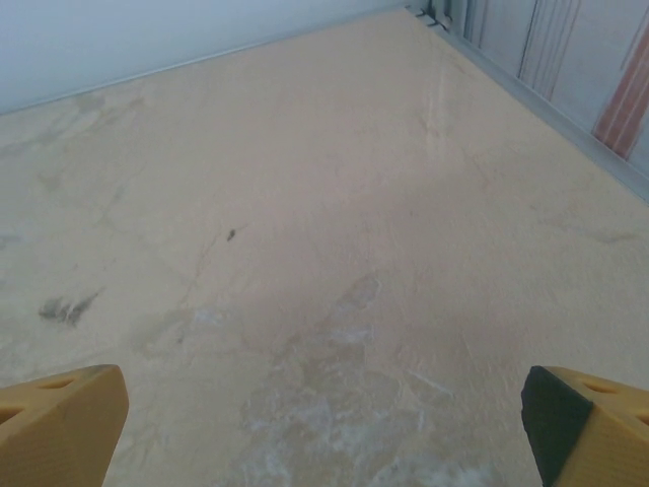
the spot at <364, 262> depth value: 0.214 m
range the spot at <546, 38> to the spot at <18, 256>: 0.434 m
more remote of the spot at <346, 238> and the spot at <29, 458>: the spot at <346, 238>
